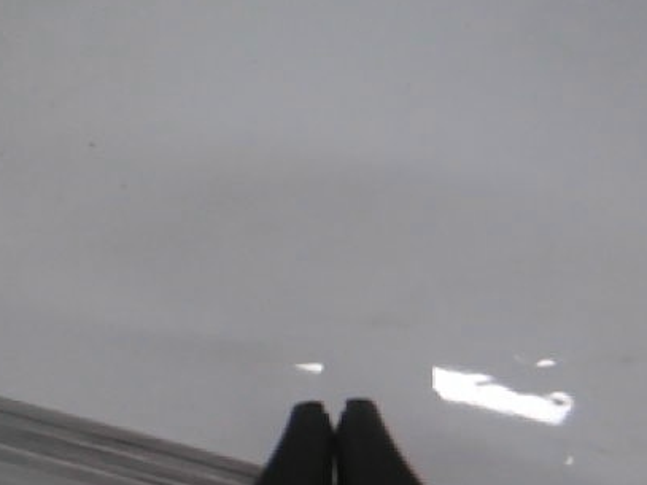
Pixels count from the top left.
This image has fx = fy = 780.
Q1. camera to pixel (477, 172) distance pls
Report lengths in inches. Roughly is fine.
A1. 7in

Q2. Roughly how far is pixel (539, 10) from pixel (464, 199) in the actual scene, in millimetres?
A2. 43mm

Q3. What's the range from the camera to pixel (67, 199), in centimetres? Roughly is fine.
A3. 18cm

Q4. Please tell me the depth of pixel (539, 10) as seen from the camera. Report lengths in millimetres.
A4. 168mm

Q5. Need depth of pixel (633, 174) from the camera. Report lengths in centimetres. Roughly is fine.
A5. 17cm

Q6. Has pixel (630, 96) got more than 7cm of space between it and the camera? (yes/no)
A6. yes

